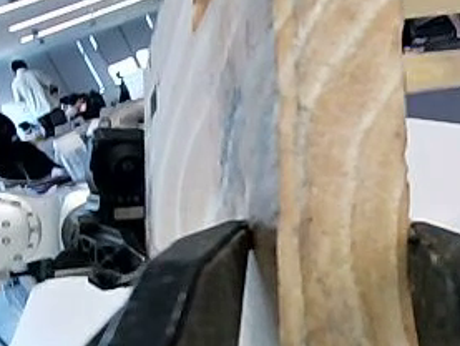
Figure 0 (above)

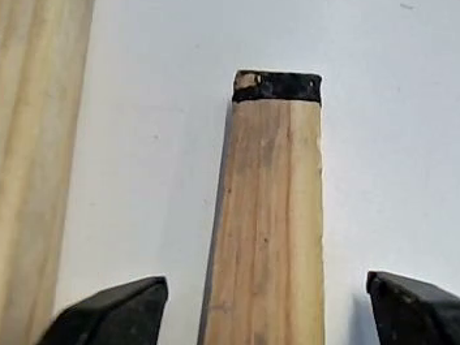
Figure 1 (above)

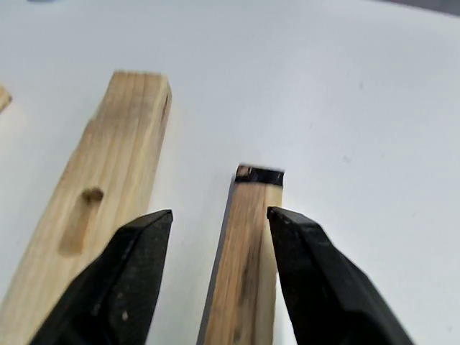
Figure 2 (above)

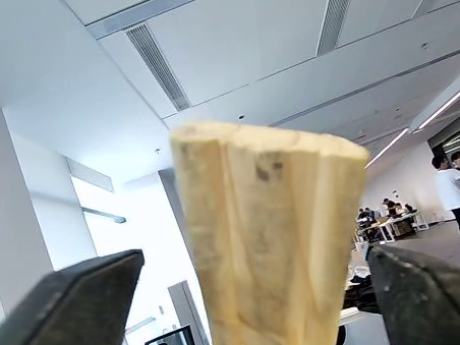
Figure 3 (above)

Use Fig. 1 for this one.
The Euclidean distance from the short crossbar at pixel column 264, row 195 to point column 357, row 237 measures 3.2 cm.
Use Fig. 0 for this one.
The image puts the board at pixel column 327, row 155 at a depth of 8.4 cm.
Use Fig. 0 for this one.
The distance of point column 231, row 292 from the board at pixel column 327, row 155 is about 2.8 cm.
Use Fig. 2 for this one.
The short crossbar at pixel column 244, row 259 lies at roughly 10.2 cm from the camera.
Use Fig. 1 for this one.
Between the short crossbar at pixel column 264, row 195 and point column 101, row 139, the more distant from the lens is point column 101, row 139.
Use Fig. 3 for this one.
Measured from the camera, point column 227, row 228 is 7.5 cm away.
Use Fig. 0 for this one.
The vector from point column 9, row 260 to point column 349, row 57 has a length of 39.2 cm.
